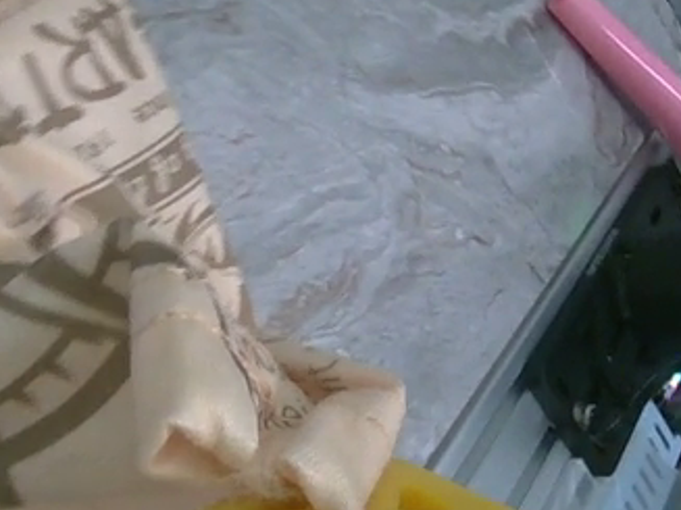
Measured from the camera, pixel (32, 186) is 215 mm away.
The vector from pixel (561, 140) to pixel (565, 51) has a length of 60 mm.
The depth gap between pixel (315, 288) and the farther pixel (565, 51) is 152 mm.
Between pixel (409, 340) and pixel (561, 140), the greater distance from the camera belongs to pixel (561, 140).
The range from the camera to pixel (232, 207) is 294 mm.
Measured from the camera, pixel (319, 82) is 335 mm away.
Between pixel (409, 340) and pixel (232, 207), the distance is 96 mm.
